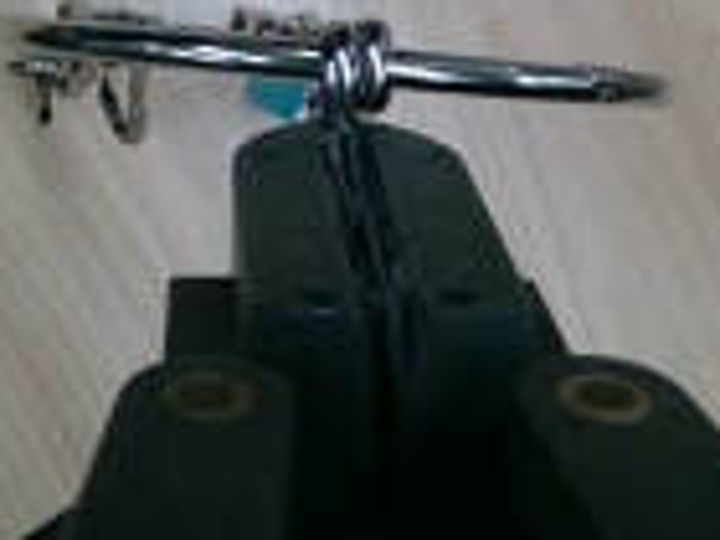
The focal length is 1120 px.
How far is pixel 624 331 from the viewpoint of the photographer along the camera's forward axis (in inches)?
12.39

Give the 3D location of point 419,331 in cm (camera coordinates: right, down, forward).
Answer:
(0.4, 0.4, 8.1)

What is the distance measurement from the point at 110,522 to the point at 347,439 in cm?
2.5

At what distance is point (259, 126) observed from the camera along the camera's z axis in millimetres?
283

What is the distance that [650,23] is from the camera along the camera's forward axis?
0.305m

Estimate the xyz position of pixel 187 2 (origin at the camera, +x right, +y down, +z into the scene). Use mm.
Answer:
(-43, -67, 273)

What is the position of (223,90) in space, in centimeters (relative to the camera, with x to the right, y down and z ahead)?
(-3.5, -4.6, 27.9)

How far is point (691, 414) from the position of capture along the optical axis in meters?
0.074

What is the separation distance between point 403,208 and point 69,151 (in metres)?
0.196

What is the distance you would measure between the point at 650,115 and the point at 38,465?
7.28 inches

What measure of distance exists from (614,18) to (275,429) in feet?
0.839

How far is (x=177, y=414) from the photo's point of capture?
71 millimetres

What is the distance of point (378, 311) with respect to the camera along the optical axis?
0.086 metres

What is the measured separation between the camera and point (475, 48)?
0.964 ft

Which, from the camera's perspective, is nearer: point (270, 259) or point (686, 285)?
point (270, 259)

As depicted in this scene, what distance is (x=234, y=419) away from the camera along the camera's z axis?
7.1 centimetres

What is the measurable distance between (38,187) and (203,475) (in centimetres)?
22.0

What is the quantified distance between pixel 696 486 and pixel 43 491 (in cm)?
24.1

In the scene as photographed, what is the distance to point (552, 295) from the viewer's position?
12.13 inches
